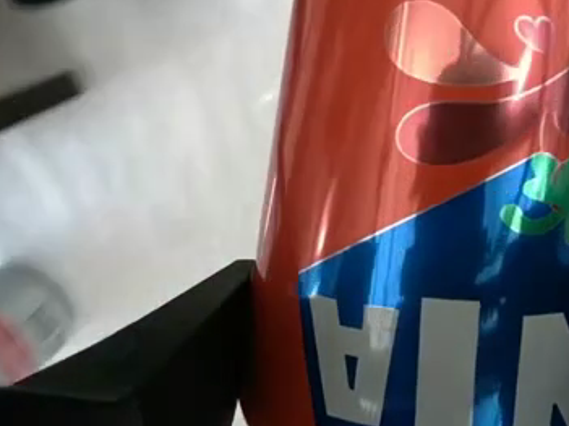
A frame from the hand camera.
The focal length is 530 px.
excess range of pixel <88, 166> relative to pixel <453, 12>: 197 millimetres
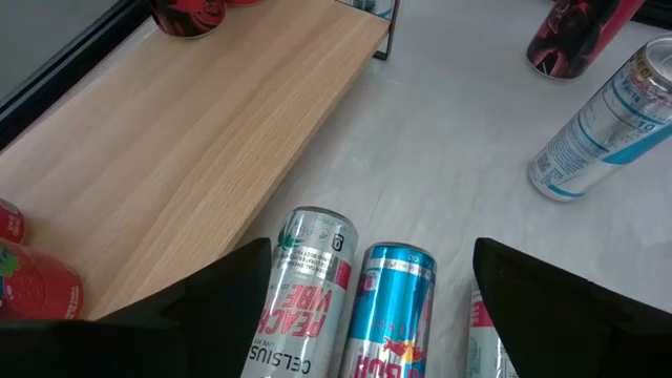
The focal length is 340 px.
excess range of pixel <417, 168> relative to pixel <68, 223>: 89 millimetres
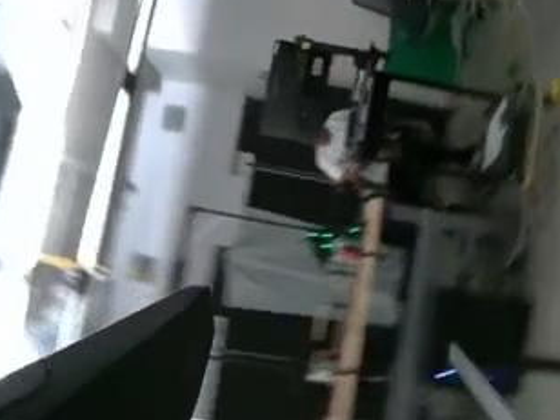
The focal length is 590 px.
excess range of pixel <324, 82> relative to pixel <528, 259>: 888 millimetres
